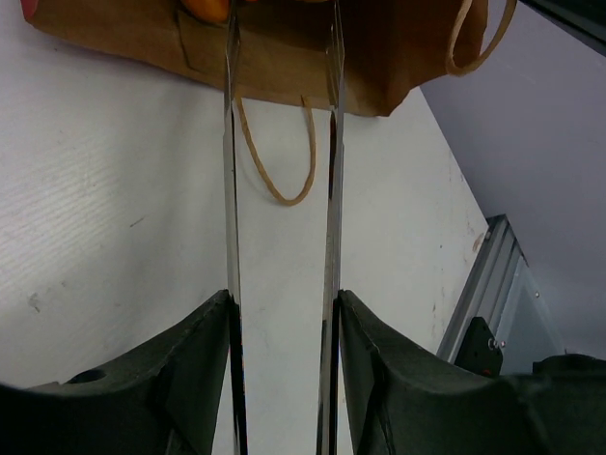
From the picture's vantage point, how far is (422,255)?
0.40 metres

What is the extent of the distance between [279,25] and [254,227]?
0.18 meters

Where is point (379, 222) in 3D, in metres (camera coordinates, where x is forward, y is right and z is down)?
(0.366, 0.075, -0.005)

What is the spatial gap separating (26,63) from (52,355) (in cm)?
14.7

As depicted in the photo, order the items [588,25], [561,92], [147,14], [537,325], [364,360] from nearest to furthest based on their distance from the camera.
[364,360]
[588,25]
[147,14]
[561,92]
[537,325]

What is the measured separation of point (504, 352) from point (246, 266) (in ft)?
1.28

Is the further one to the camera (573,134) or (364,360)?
(573,134)

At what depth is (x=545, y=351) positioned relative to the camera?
22.53 inches

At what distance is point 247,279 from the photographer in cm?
25.4

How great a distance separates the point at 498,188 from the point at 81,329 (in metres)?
0.54

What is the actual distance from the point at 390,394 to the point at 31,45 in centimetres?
24.0

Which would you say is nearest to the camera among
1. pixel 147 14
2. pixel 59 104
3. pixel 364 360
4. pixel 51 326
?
pixel 364 360

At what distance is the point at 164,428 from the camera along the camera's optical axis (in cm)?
6.8

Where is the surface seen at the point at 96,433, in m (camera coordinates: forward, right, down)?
(0.051, -0.028, 0.028)

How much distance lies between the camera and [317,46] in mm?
347

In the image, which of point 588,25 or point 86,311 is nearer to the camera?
point 588,25

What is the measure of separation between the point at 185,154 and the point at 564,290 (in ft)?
1.99

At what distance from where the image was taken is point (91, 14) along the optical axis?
0.682 feet

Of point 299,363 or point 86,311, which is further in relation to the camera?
point 299,363

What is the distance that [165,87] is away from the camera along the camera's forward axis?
0.798 ft

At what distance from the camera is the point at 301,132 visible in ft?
1.04

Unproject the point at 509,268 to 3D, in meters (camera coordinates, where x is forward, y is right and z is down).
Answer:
(0.545, 0.306, 0.060)

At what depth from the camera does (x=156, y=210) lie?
0.22 metres
